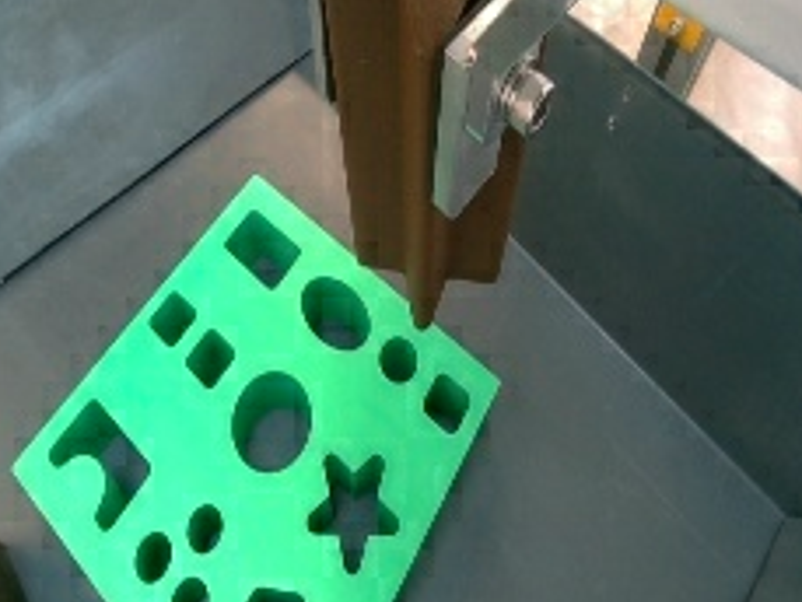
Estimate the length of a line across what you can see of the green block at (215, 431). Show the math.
True size ≈ 22.9 cm
Edges: (112, 345), (399, 585)
Size in pixels = √((399 - 112)² + (585 - 345)²) = 374 px
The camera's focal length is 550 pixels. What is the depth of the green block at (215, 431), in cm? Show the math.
Depth = focal length · true size / size in pixels = 550 · 22.9 / 374 = 33.7 cm
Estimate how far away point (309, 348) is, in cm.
38.5
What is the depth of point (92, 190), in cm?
49.0
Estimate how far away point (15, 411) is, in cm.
41.3
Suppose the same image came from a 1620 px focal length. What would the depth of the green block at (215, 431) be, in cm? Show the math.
Depth = focal length · true size / size in pixels = 1620 · 22.9 / 374 = 99.2 cm
